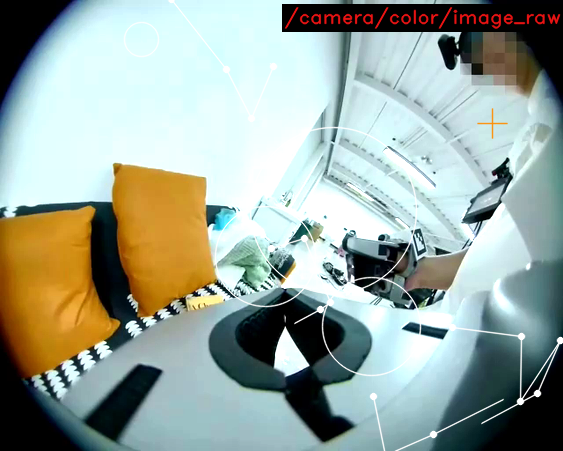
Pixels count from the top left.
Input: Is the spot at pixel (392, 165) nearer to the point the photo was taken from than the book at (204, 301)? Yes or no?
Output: No.
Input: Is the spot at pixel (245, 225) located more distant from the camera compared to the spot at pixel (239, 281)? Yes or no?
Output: Yes.
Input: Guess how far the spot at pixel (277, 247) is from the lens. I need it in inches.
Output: From where the picture was taken, the spot at pixel (277, 247) is about 36.6 in away.
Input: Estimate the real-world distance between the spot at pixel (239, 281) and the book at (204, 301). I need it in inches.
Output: As the crow flies, the spot at pixel (239, 281) to the book at (204, 301) is 8.5 in.
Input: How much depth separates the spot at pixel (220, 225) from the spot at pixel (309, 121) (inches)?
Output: The offset in depth of the spot at pixel (309, 121) relative to the spot at pixel (220, 225) is 20.1 in.
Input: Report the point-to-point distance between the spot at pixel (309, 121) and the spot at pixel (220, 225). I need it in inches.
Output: Taking depth into account, the spot at pixel (309, 121) and the spot at pixel (220, 225) are 54.4 in apart.
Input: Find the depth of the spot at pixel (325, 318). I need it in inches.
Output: From where the picture was taken, the spot at pixel (325, 318) is about 2.5 in away.
